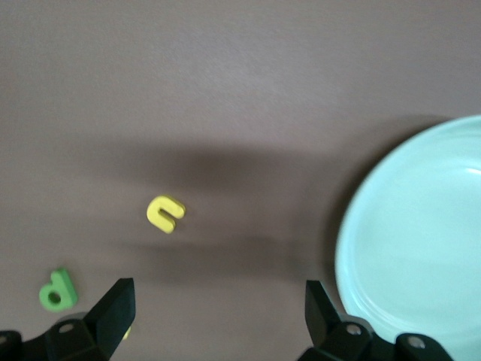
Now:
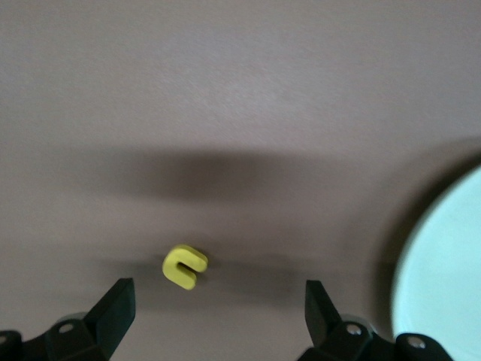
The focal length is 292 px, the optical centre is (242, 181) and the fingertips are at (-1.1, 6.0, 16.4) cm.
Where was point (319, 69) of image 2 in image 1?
[286, 49]
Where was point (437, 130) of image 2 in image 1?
[386, 107]
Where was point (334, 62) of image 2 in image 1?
[299, 44]
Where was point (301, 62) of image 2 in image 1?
[271, 42]
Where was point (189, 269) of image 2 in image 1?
[169, 215]
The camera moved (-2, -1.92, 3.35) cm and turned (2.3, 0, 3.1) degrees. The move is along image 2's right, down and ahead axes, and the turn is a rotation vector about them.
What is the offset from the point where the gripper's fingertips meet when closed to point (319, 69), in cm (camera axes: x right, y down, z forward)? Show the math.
Same point in image 1: (286, 49)
Lens distortion: small
With the camera's turn undone = (286, 49) rotated by (-2.3, 0, -3.1) degrees = (278, 61)
Disparity in x = 278 - 319 = -41 px
Pixels from centre = 278 - 242 = 36 px
Depth = (focal length × move right - pixels from centre × move ahead) / disparity = (292 × (-2) - 36 × 3.35) / (-41) = (-584 - 120.6) / (-41) = -704.6 / (-41) = 17.2 cm
Right of the camera = (x - centre x) × depth / focal length = (319 - 242) × 17.2 / 292 = 4.5 cm
Down from the camera = (y - centre y) × depth / focal length = (69 - 181) × 17.2 / 292 = -6.6 cm
From the fingertips = (right, down, depth) - fingertips = (4.5, -6.6, 17.2) - (-1.1, 6.0, 16.4) = (5.6, -12.6, 0.8) cm
Is that point where the fingertips would close? no
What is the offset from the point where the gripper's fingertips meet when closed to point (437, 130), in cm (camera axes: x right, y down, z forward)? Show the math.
Same point in image 1: (386, 107)
Lens distortion: small
With the camera's turn undone = (386, 107) rotated by (-2.3, 0, -3.1) degrees = (381, 112)
Disparity in x = 381 - 437 = -56 px
Pixels from centre = 381 - 242 = 139 px
Depth = (focal length × move right - pixels from centre × move ahead) / disparity = (292 × (-2) - 139 × 3.35) / (-56) = (-584 - 465.65) / (-56) = -1049.65 / (-56) = 18.7 cm
Right of the camera = (x - centre x) × depth / focal length = (437 - 242) × 18.7 / 292 = 12.5 cm
Down from the camera = (y - centre y) × depth / focal length = (130 - 181) × 18.7 / 292 = -3.3 cm
From the fingertips = (right, down, depth) - fingertips = (12.5, -3.3, 18.7) - (-1.1, 6.0, 16.4) = (13.6, -9.3, 2.3) cm
Is that point where the fingertips would close? no
